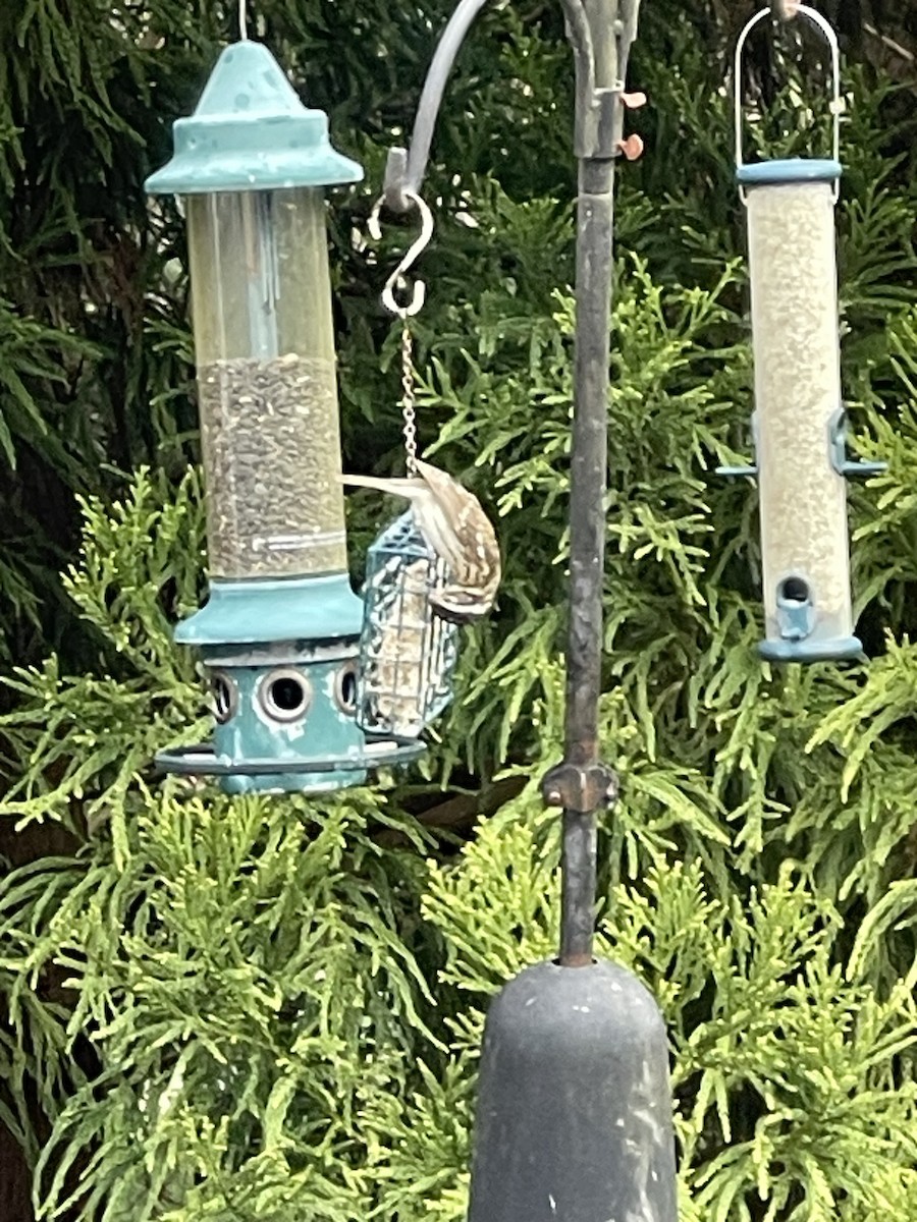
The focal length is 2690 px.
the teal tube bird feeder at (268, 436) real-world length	0.56 m
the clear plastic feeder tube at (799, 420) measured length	0.37 m
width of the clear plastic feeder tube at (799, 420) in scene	0.06 m
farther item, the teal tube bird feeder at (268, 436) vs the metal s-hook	the teal tube bird feeder
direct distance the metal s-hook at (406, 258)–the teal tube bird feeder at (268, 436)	0.41 m
